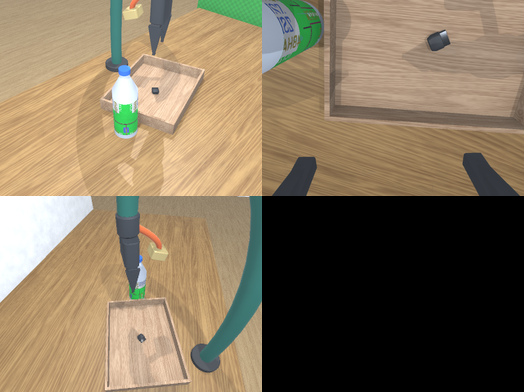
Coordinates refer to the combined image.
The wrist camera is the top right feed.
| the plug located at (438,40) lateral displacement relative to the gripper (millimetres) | right 81 |
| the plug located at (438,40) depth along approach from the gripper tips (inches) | 8 |
